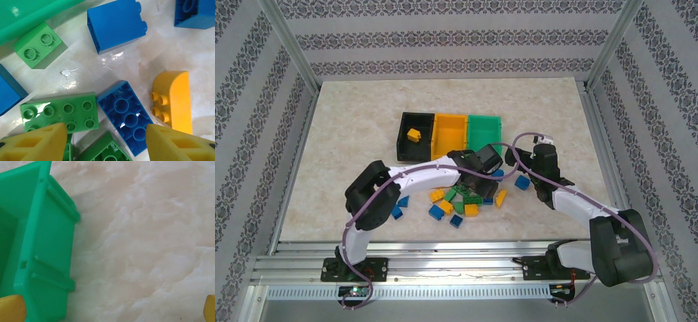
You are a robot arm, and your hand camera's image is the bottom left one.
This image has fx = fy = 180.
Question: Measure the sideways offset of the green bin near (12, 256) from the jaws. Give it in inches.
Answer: My estimate is 5.5 inches to the left.

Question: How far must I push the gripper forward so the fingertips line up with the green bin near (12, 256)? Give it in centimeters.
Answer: Still 14.5 centimeters.

